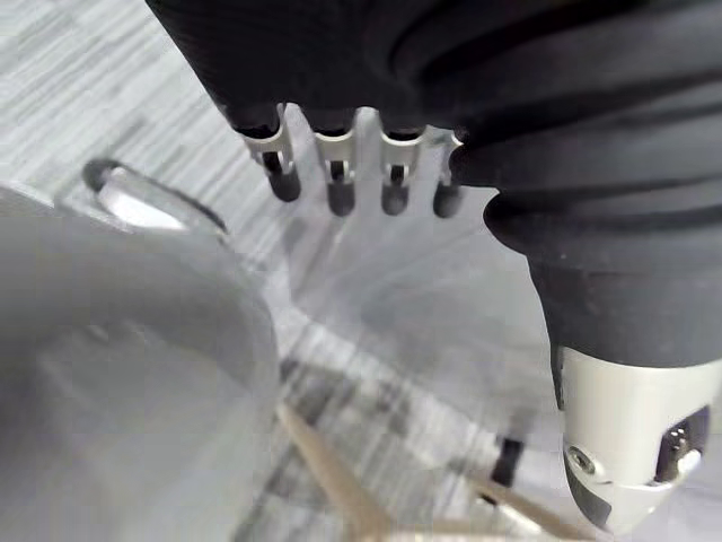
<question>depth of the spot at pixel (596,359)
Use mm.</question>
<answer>70 mm.</answer>
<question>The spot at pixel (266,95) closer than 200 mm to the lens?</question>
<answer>Yes.</answer>
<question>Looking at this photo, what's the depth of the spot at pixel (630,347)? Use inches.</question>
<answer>2.4 in.</answer>
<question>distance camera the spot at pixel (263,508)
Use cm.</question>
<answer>55.6 cm.</answer>
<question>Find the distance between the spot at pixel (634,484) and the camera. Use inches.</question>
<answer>3.8 in.</answer>
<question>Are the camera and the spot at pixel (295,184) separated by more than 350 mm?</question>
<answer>No.</answer>
